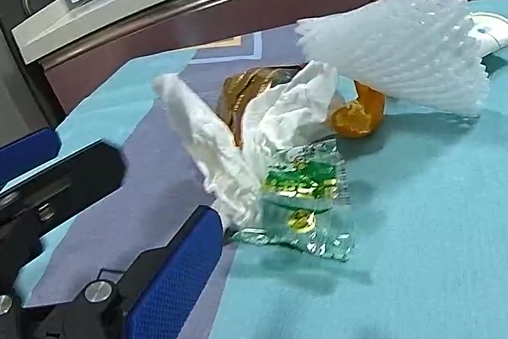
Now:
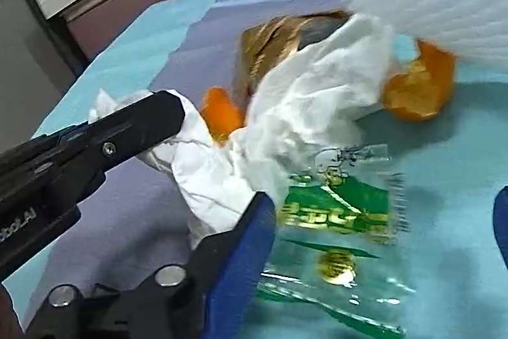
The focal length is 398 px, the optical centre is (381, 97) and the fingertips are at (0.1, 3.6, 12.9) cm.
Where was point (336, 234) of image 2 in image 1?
[301, 199]
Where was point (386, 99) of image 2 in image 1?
[333, 120]
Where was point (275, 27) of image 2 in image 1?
[252, 75]
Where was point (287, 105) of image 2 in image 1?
[265, 123]
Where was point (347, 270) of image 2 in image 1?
[308, 224]
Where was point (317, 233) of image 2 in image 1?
[289, 198]
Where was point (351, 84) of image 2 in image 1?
[309, 108]
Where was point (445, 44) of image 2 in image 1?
[373, 83]
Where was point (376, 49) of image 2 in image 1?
[325, 83]
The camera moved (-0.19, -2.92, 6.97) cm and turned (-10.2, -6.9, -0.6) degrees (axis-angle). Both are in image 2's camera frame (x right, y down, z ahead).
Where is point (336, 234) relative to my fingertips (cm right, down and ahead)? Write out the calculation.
Same point in image 1: (301, 199)
Lens distortion: small
Without the rotation = (301, 199) rotated by (10.2, 6.9, 0.6) degrees = (351, 124)
Shift in y = 124 - 234 = -110 px
Pixels from centre = 124 - 97 = 27 px
Depth = (focal length · move down - pixels from centre · move ahead) / shift = (398 · (-2.92) - 27 · 6.97) / (-110) = (-1162.16 - 188.19) / (-110) = -1350.35 / (-110) = 12.3 cm
Right of the camera ≈ -1.5 cm
Down from the camera ≈ 4.4 cm
From the fingertips = (right, down, depth) - fingertips = (-1.5, 4.4, 12.3) - (0.1, 3.6, 12.9) = (-1.6, 0.8, -0.6) cm
Between the fingers? yes
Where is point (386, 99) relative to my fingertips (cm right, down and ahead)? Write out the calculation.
Same point in image 1: (333, 120)
Lens distortion: small
Without the rotation = (333, 120) rotated by (10.2, 6.9, 0.6) degrees = (381, 49)
Shift in y = 49 - 99 = -50 px
Pixels from centre = 49 - 97 = -48 px
Depth = (focal length · move down - pixels from centre · move ahead) / shift = (398 · (-2.92) - (-48) · 6.97) / (-50) = (-1162.16 - (-334.56)) / (-50) = -827.6 / (-50) = 16.6 cm
Right of the camera = (x - centre x) · depth / focal length = (386 - 381) · 16.6 / 398 = 0.2 cm
Down from the camera = (y - centre y) · depth / focal length = (99 - 97) · 16.6 / 398 = 0.1 cm
From the fingertips = (right, down, depth) - fingertips = (0.2, 0.1, 16.6) - (0.1, 3.6, 12.9) = (0.1, -3.5, 3.7) cm
Between the fingers? no
